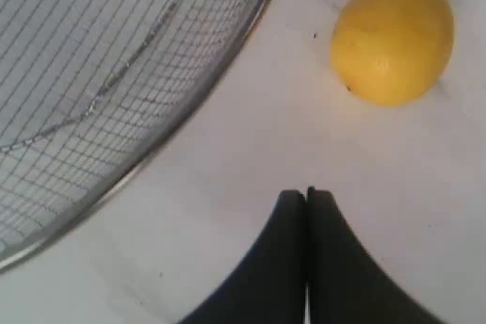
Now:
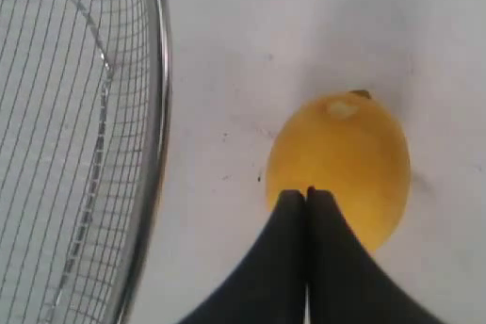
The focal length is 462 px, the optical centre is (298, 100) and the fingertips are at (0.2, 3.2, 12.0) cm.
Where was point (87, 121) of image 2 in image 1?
out of view
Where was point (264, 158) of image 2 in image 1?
[322, 22]
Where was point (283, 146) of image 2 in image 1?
[358, 4]
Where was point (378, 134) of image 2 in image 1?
[441, 11]
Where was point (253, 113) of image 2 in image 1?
out of view
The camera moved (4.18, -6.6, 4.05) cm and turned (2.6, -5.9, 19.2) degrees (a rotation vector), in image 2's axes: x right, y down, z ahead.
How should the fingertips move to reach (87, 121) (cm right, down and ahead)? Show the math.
In image 1: out of view, so can't triangulate
Estimated depth ≈ 21.7 cm
Right of the camera = (x - centre x) · depth / focal length = (87 - 298) · 21.7 / 462 = -9.9 cm
Down from the camera = (y - centre y) · depth / focal length = (121 - 100) · 21.7 / 462 = 1.0 cm
Offset = (right, down, depth) - fingertips = (-9.9, 1.0, 21.7) - (0.2, 3.2, 12.0) = (-10.1, -2.2, 9.7) cm
Between the fingers? no
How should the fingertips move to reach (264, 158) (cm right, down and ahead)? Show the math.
In image 1: (322, 22)
Lens distortion: small
With the camera's turn undone = (322, 22) rotated by (-2.6, 5.9, -19.2) degrees = (345, 31)
Disparity in y = 31 - 158 = -127 px
Pixels from centre = 31 - 100 = -69 px
Depth = (focal length · move down - pixels from centre · move ahead) / disparity = (462 · (-6.6) - (-69) · 4.05) / (-127) = (-3049.2 - (-279.45)) / (-127) = -2769.75 / (-127) = 21.8 cm
Right of the camera = (x - centre x) · depth / focal length = (264 - 298) · 21.8 / 462 = -1.6 cm
Down from the camera = (y - centre y) · depth / focal length = (158 - 100) · 21.8 / 462 = 2.7 cm
Offset = (right, down, depth) - fingertips = (-1.6, 2.7, 21.8) - (0.2, 3.2, 12.0) = (-1.8, -0.5, 9.8) cm
Between the fingers? no
